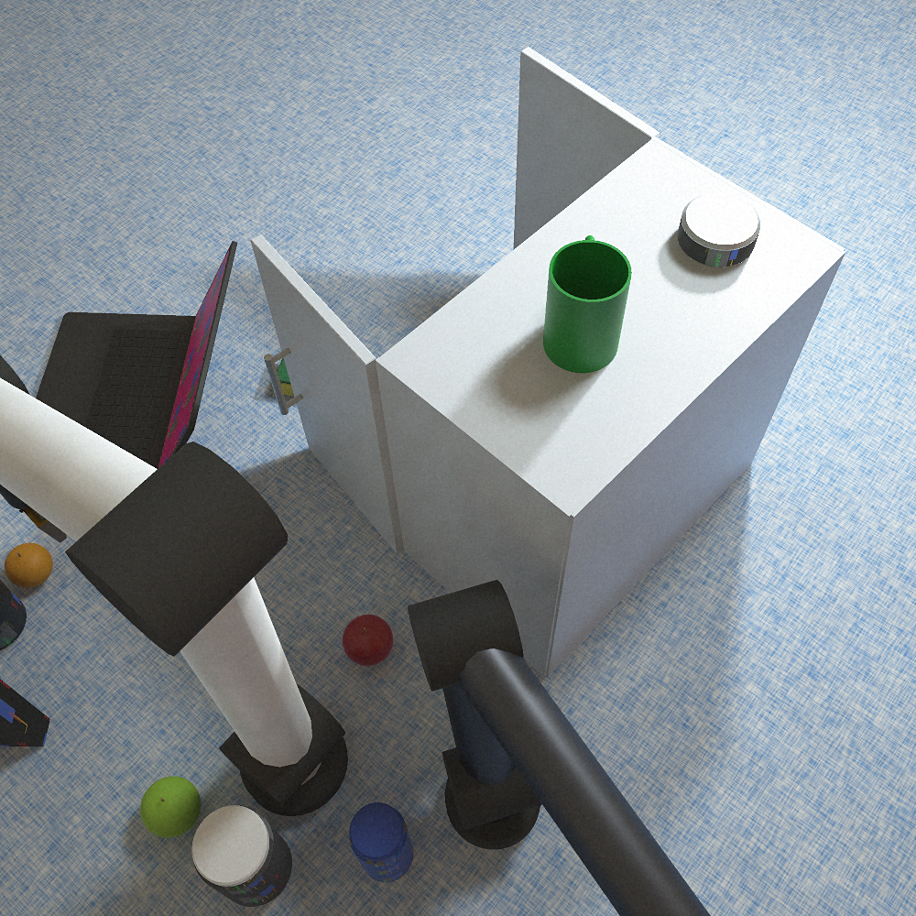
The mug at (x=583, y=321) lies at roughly 0.95 m from the camera.
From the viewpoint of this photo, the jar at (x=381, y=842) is 1.07 m away.
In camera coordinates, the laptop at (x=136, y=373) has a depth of 1.57 m.
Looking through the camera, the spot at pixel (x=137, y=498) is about 0.66 m away.
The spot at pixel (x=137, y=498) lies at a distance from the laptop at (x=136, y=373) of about 0.97 m.
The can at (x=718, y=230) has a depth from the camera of 1.07 m.
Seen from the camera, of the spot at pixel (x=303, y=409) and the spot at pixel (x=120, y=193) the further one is the spot at pixel (x=120, y=193).
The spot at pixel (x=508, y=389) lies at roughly 1.01 m from the camera.
